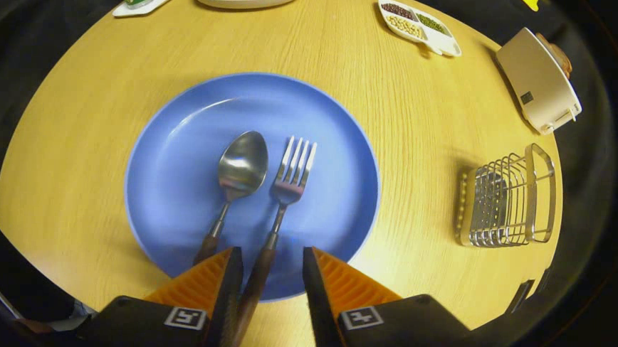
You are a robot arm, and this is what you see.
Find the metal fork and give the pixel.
(290, 175)

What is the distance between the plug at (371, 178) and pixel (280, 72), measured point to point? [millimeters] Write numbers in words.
Not in the image

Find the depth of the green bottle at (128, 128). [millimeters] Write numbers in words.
Not in this picture

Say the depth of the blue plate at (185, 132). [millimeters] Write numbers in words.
One hundred ninety-three millimetres

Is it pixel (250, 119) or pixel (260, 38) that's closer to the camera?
Pixel (250, 119)

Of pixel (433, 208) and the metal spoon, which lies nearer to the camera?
The metal spoon

